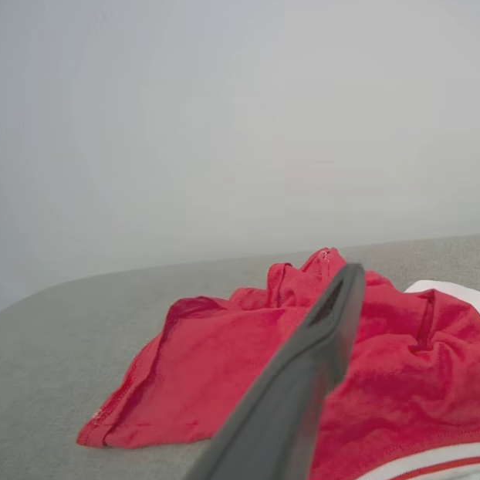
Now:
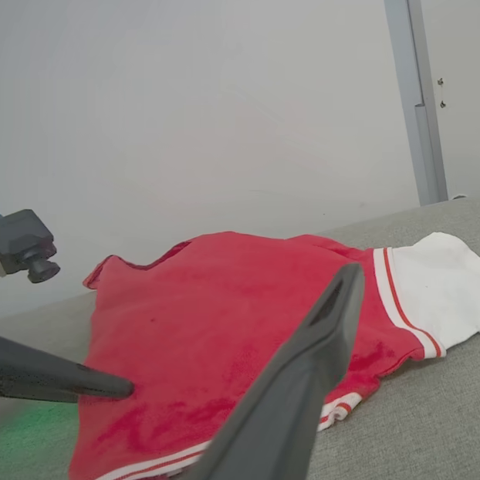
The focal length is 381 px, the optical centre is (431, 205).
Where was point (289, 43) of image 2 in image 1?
out of view
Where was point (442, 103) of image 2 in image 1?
out of view
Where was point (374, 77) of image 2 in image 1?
out of view
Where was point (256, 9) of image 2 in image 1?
out of view
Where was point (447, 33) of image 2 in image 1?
out of view
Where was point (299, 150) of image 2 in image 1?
out of view
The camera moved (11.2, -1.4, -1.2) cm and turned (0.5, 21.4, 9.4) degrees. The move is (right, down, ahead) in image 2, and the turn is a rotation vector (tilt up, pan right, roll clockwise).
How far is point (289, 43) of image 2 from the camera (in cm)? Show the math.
Same point in image 1: out of view, so can't triangulate
Depth ≈ 52.3 cm
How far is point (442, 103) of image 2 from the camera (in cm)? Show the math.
Same point in image 1: out of view, so can't triangulate
Depth ≈ 67.1 cm
